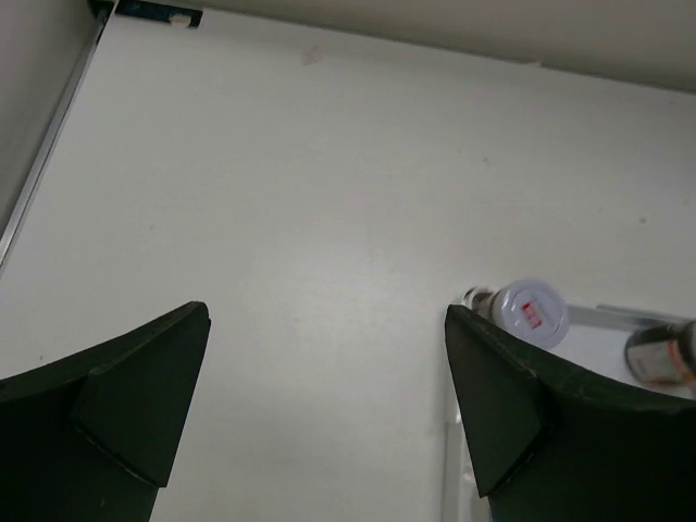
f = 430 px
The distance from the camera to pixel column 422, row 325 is 45.1 cm.
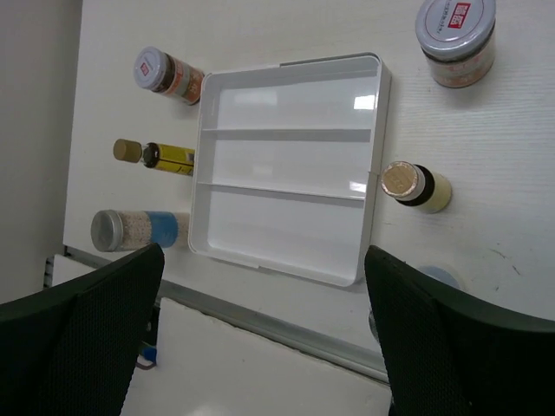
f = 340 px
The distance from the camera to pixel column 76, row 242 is 78.2 cm.
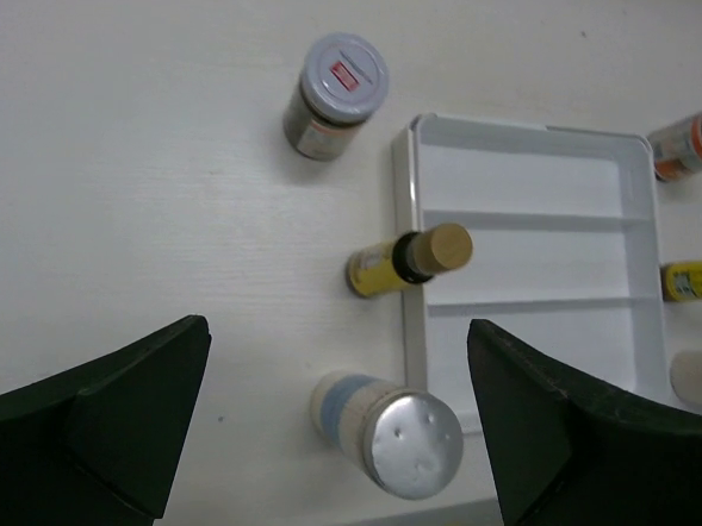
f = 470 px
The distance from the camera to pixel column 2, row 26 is 35.4 cm.
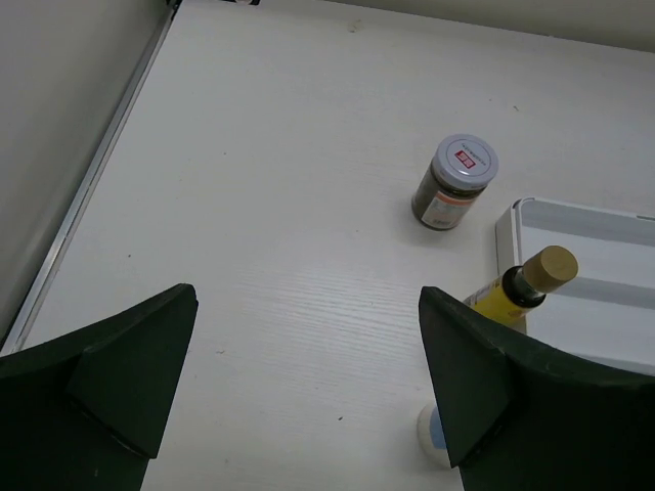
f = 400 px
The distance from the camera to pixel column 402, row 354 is 39.9 cm.
